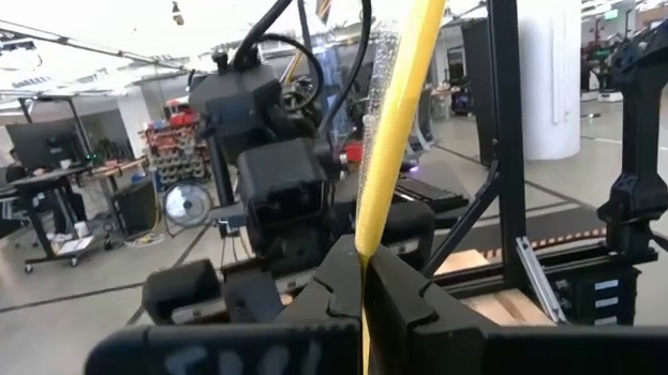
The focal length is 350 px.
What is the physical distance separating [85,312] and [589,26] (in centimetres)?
644.0

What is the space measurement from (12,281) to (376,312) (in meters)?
5.32

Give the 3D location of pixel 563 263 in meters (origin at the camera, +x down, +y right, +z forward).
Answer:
(0.164, 0.498, 0.747)

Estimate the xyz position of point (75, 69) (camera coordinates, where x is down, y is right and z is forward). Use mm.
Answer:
(-1562, -3408, 4553)

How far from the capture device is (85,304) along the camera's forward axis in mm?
2963

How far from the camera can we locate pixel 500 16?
0.57 metres

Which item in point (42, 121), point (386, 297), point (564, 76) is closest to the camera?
point (386, 297)

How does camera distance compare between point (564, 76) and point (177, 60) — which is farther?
point (177, 60)

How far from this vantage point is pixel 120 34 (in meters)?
4.31

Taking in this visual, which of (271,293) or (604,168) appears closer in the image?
(271,293)

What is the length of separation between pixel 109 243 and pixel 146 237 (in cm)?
42.5

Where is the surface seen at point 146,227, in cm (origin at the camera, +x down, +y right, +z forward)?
(53.7, -250.0, 458.9)

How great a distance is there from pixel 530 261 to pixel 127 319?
289.3 centimetres

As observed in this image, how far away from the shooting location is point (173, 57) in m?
4.75

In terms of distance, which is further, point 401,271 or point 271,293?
point 271,293

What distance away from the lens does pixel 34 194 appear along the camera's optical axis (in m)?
4.11

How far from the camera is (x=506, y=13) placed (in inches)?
22.38

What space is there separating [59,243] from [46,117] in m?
1.69

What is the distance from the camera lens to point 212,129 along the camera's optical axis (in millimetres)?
240

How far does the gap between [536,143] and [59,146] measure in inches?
222.22

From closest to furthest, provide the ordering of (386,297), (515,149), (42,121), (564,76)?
(386,297)
(515,149)
(564,76)
(42,121)

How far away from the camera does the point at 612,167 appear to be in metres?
3.90

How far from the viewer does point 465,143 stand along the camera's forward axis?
4679 mm
